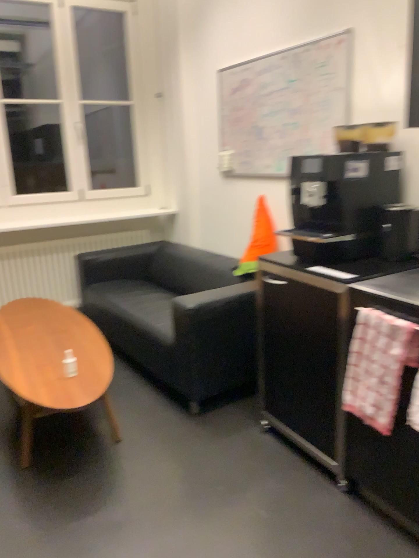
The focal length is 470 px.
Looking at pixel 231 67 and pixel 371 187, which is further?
pixel 231 67

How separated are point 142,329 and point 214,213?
1277 millimetres

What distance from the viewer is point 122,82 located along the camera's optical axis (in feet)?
13.4

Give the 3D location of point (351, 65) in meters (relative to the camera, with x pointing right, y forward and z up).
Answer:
(0.69, 2.26, 1.00)

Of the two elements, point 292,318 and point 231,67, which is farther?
point 231,67

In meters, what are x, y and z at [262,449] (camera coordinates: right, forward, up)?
(0.25, 2.22, -0.84)

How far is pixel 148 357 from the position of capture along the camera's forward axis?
2.92 m

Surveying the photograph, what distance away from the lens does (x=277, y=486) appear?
6.46 ft

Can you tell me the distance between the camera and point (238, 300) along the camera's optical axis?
2301mm

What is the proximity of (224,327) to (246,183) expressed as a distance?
1324 millimetres

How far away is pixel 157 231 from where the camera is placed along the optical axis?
418cm

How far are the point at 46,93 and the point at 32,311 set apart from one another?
1915mm

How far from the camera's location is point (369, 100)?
2197 mm

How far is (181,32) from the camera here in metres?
3.43

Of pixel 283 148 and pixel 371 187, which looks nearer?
pixel 371 187

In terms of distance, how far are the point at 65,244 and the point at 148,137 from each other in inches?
46.2

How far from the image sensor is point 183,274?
11.1 feet

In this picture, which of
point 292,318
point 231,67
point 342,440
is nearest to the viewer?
point 342,440

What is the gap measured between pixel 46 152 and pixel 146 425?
249 cm

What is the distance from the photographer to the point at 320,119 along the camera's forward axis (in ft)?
8.08

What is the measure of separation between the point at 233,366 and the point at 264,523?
0.84m

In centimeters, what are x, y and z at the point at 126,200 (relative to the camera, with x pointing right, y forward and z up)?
(-74, 421, 65)

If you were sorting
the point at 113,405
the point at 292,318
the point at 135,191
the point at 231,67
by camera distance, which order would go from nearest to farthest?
the point at 292,318 < the point at 113,405 < the point at 231,67 < the point at 135,191
